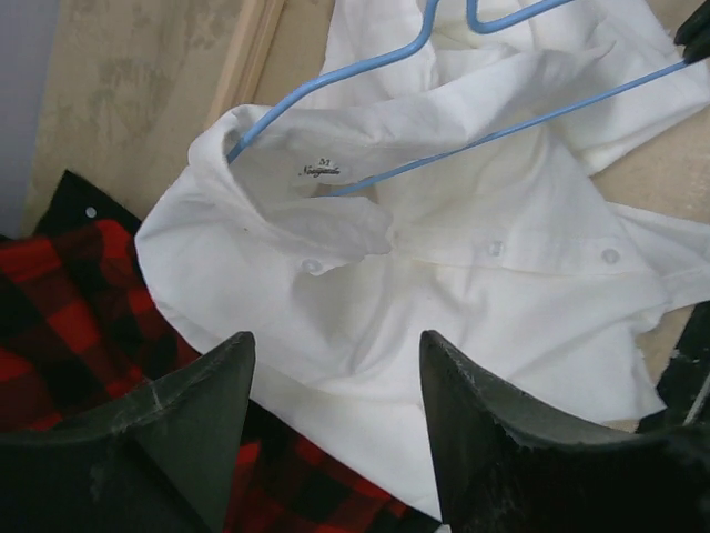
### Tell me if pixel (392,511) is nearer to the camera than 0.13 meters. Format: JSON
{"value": false}

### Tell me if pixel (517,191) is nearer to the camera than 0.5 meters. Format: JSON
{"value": true}

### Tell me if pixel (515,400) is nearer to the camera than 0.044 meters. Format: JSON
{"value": false}

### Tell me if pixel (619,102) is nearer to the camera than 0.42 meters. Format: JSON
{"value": true}

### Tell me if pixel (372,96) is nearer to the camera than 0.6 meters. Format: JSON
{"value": true}

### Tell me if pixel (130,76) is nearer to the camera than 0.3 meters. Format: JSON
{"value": false}

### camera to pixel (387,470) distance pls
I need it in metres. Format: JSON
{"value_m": 0.312}

